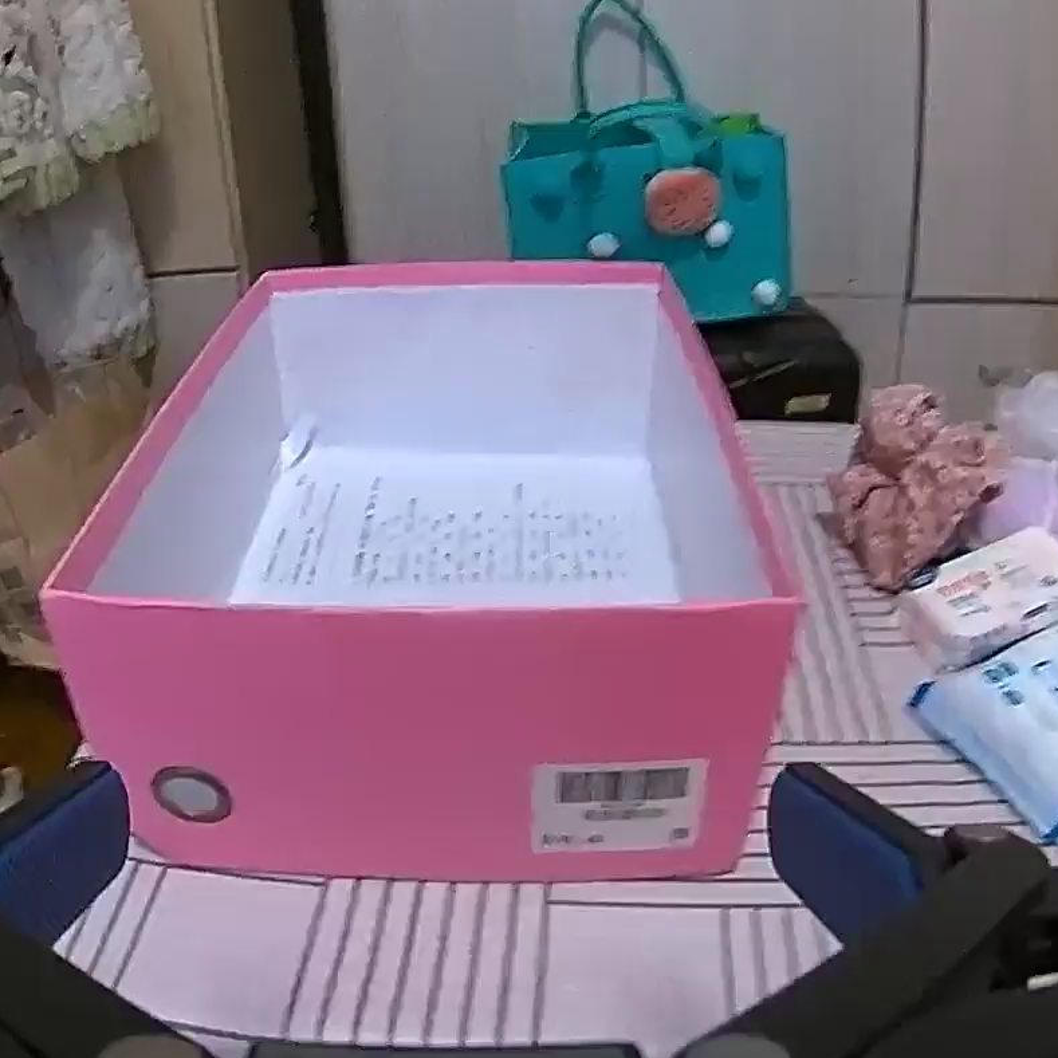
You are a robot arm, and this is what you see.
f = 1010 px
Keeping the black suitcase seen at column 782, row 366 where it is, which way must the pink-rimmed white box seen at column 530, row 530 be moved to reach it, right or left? right
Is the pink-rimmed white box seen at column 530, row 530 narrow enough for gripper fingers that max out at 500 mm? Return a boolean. True
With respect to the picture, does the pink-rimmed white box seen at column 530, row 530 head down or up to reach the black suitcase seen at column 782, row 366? up
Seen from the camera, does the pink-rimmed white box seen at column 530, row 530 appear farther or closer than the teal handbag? closer
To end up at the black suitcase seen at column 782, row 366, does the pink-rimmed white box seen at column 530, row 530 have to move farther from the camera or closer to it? farther
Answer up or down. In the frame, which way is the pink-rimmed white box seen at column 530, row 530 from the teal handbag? down
